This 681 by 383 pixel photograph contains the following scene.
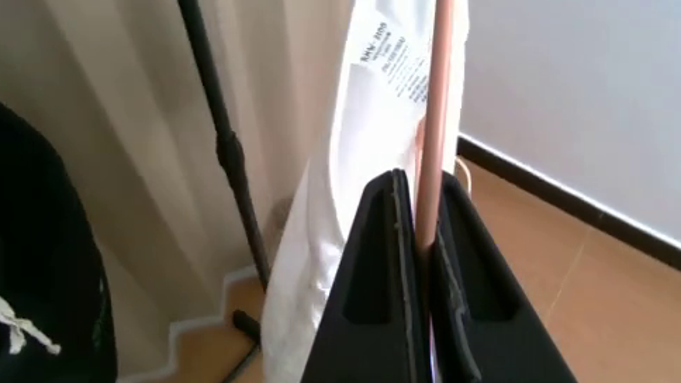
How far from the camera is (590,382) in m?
1.204

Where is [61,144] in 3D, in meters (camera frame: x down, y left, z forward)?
(-0.072, 0.428, 0.749)

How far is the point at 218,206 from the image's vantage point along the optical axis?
45.98 inches

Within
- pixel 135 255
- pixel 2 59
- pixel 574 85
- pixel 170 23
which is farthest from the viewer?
pixel 574 85

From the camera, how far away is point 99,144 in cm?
78.7

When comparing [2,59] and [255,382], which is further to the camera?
[255,382]

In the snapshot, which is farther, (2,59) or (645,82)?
(645,82)

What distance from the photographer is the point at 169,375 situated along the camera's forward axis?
1262mm

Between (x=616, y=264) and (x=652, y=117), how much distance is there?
0.522 m

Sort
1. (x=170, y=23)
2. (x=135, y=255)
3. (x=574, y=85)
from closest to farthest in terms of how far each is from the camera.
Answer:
(x=170, y=23) < (x=135, y=255) < (x=574, y=85)

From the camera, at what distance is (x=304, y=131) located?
1255mm

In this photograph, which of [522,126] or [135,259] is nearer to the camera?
[135,259]

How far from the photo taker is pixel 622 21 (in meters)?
1.103

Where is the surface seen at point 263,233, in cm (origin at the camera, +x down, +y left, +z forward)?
(12.1, 22.1, 136.7)

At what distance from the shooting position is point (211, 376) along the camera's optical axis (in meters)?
1.257

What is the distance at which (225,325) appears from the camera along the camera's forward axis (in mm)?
1358

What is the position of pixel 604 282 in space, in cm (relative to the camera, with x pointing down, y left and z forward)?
(29.3, -85.3, 142.0)

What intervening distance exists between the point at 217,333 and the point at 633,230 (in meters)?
1.353

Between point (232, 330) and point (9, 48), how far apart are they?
0.937m

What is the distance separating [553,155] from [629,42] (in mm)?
456

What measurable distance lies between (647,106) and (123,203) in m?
1.298

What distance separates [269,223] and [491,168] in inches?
34.33

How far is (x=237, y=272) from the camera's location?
55.67 inches
